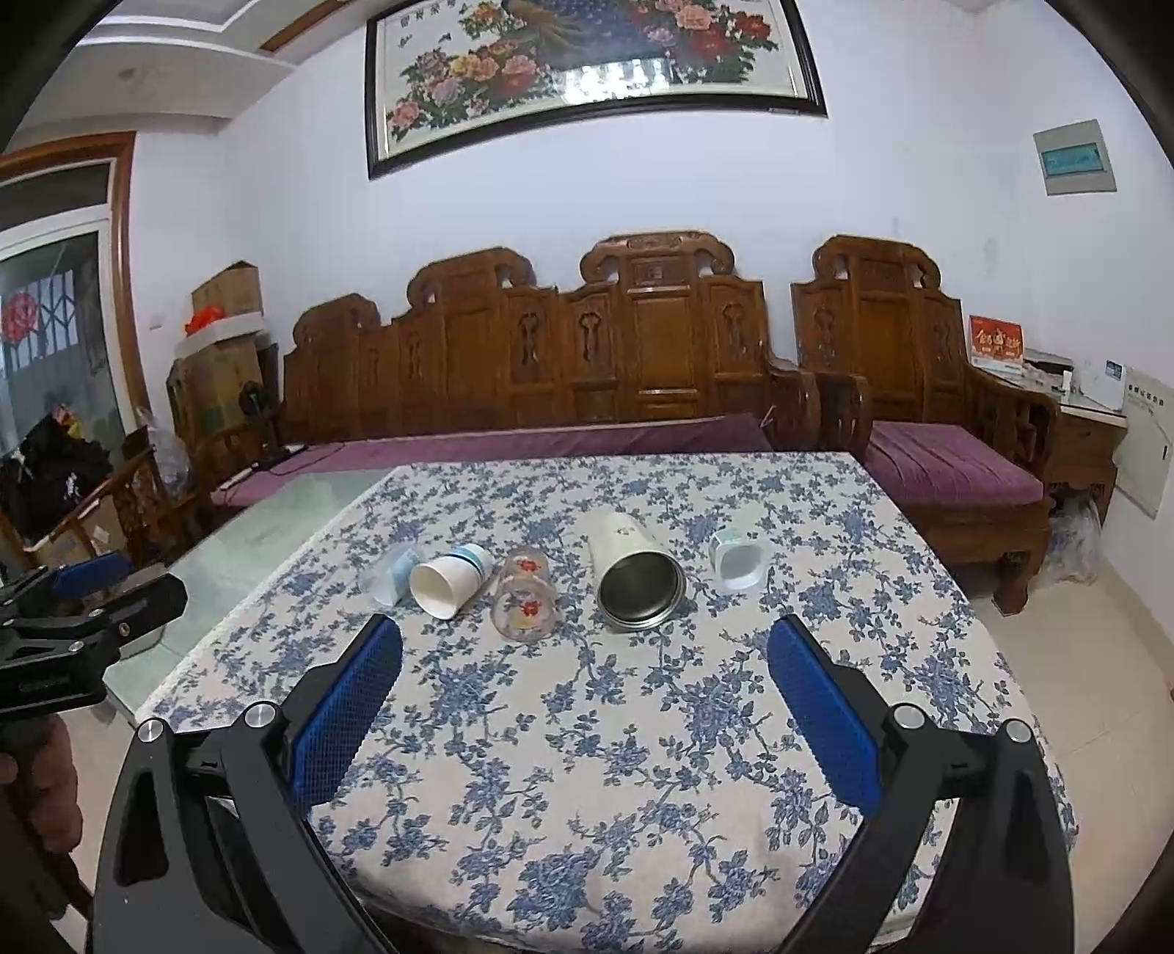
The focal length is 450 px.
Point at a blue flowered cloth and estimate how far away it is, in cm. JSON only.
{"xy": [593, 787], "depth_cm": 28.9}
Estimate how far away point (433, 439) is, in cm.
159.4
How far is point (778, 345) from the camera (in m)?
1.413
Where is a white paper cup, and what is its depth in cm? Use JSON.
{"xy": [442, 584], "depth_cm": 47.3}
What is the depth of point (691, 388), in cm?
144.6
